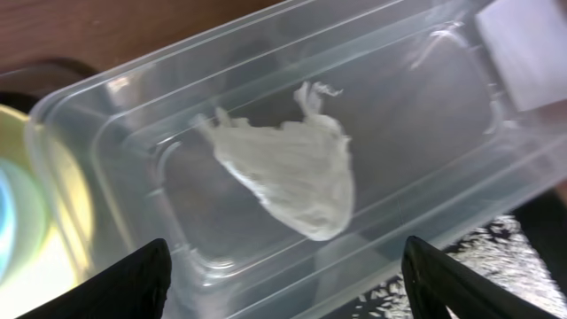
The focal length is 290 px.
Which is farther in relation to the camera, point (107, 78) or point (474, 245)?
point (474, 245)

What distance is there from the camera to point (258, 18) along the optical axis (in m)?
0.133

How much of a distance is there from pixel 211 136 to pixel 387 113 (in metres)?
0.146

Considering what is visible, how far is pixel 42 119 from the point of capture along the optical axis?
0.383ft

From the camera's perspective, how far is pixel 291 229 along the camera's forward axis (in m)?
0.220

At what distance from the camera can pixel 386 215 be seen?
23.1 cm

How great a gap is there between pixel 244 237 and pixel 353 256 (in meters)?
0.085

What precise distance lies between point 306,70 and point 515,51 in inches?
6.60

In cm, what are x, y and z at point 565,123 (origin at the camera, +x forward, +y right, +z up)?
(25.6, 25.5, 3.1)

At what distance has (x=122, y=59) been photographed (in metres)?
0.225

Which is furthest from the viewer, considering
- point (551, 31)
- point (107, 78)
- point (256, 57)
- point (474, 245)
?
point (474, 245)

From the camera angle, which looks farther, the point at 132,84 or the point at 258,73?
the point at 258,73

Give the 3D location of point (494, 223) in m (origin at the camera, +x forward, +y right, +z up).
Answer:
(0.240, 0.180, -0.055)

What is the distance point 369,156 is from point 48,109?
0.681 ft

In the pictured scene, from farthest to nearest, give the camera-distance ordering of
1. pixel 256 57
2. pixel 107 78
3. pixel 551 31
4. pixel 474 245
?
1. pixel 474 245
2. pixel 551 31
3. pixel 256 57
4. pixel 107 78

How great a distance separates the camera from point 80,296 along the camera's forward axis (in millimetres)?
55

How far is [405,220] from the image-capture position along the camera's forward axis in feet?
0.763

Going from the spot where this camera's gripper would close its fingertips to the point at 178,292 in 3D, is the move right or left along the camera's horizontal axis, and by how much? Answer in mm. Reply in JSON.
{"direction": "left", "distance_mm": 30}

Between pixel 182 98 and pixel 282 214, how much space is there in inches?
4.31

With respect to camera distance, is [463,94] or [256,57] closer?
[256,57]

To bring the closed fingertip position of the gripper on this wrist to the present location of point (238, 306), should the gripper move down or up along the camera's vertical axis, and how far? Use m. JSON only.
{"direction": "down", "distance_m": 0.074}

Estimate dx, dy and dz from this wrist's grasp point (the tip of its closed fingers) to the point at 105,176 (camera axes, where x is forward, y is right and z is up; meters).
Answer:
(0.054, -0.091, 0.025)

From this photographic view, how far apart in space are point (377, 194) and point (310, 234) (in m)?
0.064

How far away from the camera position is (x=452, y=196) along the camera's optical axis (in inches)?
9.43

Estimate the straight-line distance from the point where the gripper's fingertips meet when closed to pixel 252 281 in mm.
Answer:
130

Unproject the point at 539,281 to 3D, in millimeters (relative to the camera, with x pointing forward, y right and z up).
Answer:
(237, 215, -102)

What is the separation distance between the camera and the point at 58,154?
0.121 m
